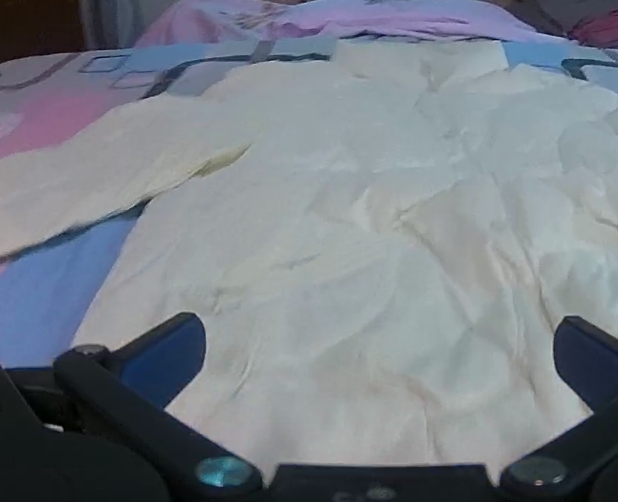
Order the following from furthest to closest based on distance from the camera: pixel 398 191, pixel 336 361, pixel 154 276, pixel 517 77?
pixel 517 77 → pixel 398 191 → pixel 154 276 → pixel 336 361

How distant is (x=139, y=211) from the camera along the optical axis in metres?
0.43

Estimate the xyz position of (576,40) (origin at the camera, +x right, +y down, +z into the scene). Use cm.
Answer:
(80.0, -63.2, 138.8)

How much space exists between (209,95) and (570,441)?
0.57 metres

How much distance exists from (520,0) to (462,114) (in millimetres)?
1609

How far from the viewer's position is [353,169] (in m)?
0.45

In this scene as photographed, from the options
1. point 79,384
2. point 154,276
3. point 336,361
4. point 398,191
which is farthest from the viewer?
point 398,191

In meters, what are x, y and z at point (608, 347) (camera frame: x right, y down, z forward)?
(0.068, 0.024, 0.109)

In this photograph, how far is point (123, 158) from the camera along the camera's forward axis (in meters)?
0.47

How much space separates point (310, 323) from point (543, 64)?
23.73 inches

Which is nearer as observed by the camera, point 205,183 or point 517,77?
point 205,183

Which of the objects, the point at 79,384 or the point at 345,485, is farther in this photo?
the point at 79,384

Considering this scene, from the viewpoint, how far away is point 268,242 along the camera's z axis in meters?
0.37

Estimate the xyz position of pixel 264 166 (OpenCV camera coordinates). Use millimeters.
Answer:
(-38, -70, 450)

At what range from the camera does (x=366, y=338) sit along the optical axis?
0.942 ft

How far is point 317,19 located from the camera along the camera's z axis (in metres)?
0.92

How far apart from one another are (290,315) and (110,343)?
107mm

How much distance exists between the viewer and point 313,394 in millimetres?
259

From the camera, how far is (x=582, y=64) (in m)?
0.69

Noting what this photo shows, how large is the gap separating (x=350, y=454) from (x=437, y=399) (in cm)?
5.0

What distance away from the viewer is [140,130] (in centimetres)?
50.7

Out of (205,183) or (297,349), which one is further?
(205,183)

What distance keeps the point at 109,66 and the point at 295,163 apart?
0.45 metres
